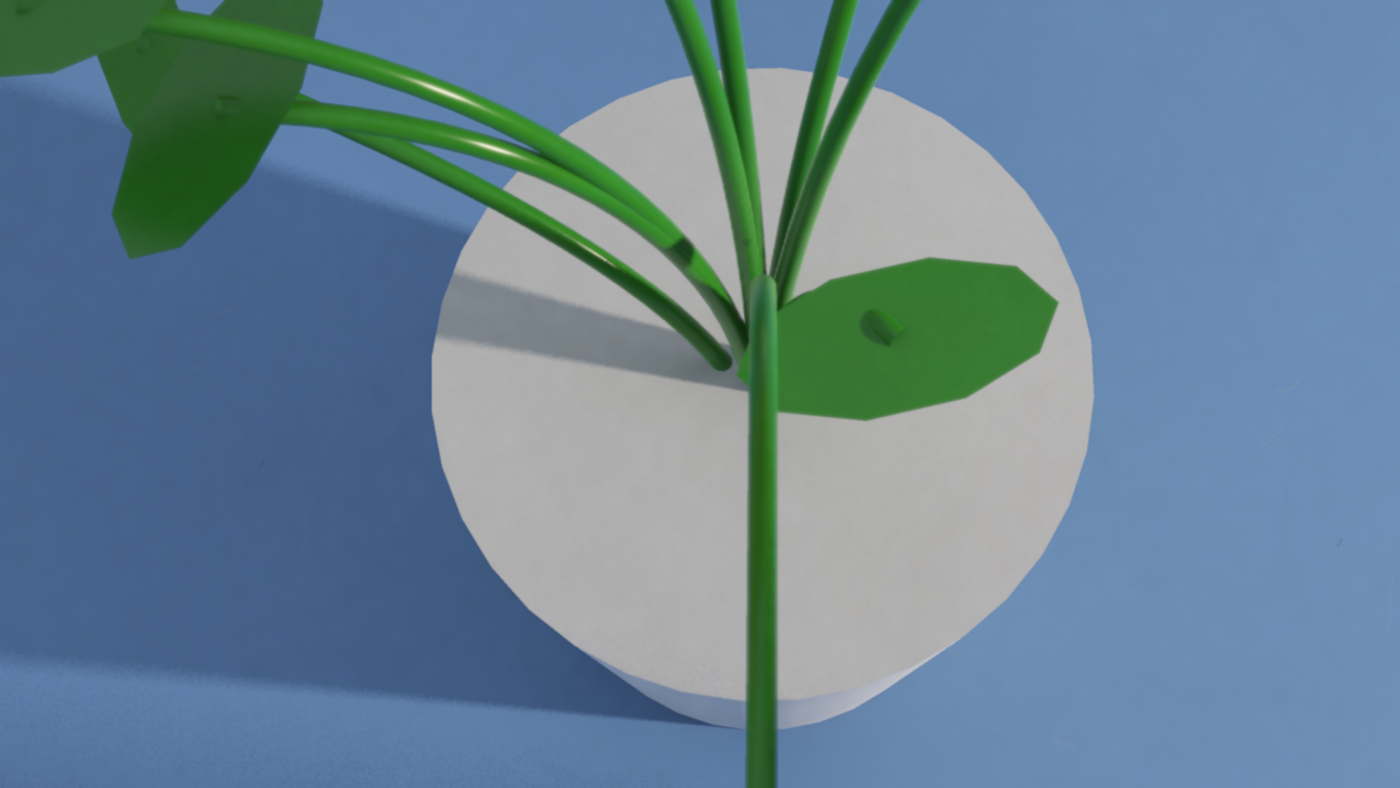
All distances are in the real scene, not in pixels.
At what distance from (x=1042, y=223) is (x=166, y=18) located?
21.0 cm

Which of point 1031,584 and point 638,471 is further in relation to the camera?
point 1031,584

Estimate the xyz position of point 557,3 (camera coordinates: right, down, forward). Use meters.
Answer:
(-0.031, -0.086, 0.871)

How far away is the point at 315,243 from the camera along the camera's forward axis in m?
0.86

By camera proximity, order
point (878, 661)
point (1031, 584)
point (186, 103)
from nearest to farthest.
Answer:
point (186, 103) < point (878, 661) < point (1031, 584)

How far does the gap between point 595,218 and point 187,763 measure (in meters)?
0.16

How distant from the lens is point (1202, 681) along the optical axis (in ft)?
2.71

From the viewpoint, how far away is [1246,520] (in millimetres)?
835

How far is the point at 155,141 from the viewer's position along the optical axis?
609 mm

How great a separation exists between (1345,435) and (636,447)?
187 millimetres

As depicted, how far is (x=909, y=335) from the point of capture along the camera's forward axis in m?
0.64

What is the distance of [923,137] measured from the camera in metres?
0.74

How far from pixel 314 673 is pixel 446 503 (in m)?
0.05

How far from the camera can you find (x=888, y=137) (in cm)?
74.4

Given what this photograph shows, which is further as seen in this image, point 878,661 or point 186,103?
point 878,661

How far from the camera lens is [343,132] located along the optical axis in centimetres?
68.7

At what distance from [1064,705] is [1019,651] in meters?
0.01

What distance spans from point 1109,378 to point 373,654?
0.547ft

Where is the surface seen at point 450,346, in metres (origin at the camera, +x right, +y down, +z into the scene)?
(-0.046, -0.009, 0.733)

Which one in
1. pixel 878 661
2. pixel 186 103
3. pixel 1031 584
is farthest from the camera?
pixel 1031 584

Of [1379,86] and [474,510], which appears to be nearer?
[474,510]

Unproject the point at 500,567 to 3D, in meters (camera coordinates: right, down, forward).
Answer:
(-0.036, 0.032, 0.721)

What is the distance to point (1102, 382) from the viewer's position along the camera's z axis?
844 mm
